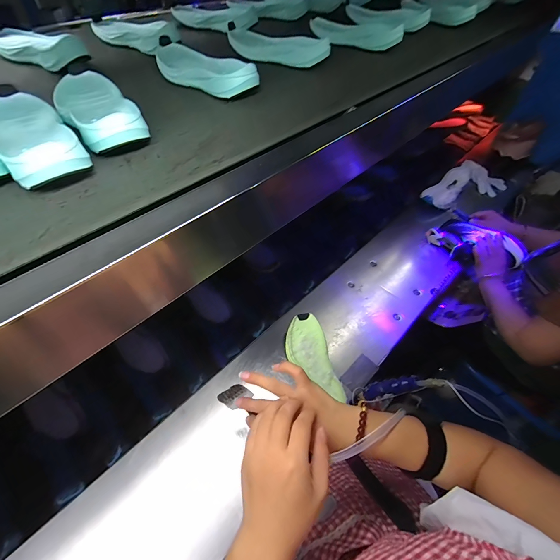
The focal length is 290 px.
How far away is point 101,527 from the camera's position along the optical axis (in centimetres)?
46.6

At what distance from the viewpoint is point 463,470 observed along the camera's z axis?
332 millimetres

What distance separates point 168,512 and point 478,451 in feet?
1.668

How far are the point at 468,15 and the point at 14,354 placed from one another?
134.9 centimetres

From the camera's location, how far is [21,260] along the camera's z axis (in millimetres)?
259

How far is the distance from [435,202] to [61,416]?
45.94 inches

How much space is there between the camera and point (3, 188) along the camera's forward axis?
32.1 centimetres

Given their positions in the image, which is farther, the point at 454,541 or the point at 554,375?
the point at 554,375

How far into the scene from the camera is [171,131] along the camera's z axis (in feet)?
1.352

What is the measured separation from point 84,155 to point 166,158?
0.293ft

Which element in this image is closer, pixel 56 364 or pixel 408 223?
pixel 56 364

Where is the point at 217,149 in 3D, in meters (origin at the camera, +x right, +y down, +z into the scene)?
(-0.083, -0.173, 0.380)

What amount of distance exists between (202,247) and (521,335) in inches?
29.30

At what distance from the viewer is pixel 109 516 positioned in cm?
47.5

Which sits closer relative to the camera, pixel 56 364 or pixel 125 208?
pixel 125 208

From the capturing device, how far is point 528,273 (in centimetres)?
69.5

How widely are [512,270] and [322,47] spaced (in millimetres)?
745

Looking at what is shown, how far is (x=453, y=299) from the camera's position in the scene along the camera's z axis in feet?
3.130

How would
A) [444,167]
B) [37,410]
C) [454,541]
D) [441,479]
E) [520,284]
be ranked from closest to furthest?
1. [454,541]
2. [441,479]
3. [37,410]
4. [520,284]
5. [444,167]

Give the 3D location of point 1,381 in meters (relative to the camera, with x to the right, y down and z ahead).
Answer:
(-0.498, 0.182, 0.510)

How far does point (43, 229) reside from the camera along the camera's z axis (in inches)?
11.02

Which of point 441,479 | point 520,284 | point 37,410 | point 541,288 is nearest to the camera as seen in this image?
point 441,479

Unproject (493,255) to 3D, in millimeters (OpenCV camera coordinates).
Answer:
(587, -68, 786)
